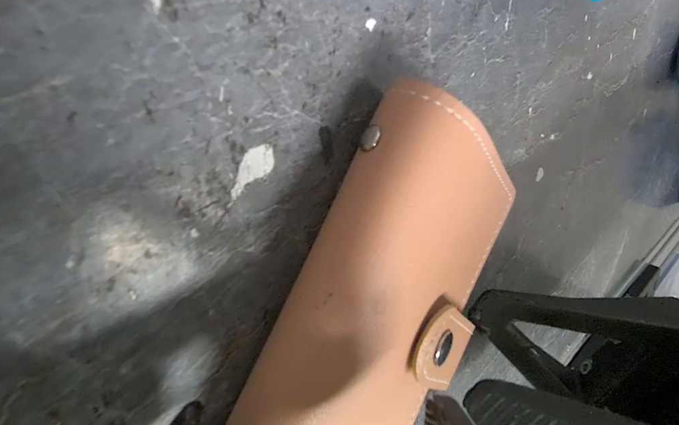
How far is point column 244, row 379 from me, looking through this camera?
~116 mm
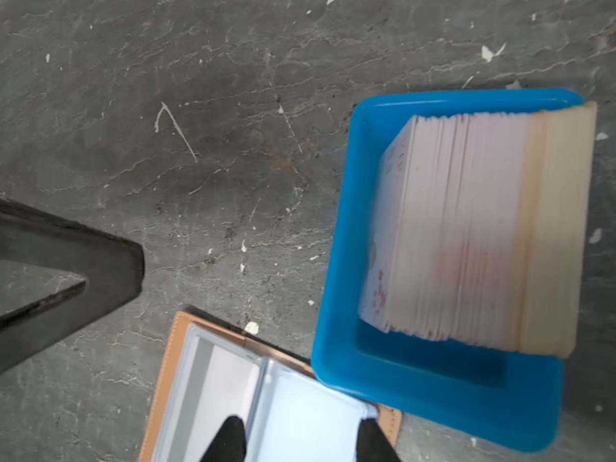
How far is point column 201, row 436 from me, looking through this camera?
~210 mm
